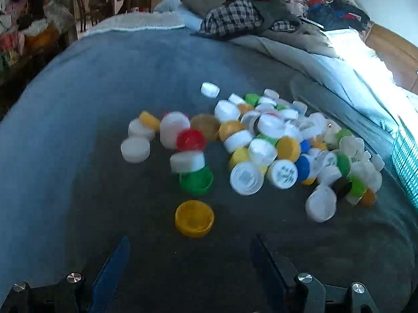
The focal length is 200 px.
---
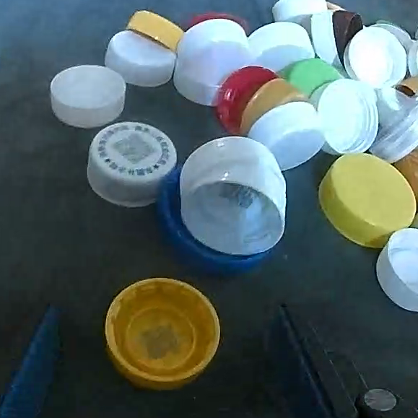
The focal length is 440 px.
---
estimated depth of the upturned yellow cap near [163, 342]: 11.5 centimeters
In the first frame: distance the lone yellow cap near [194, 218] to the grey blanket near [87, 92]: 26.9 centimeters
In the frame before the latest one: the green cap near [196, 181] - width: 3.0 centimeters
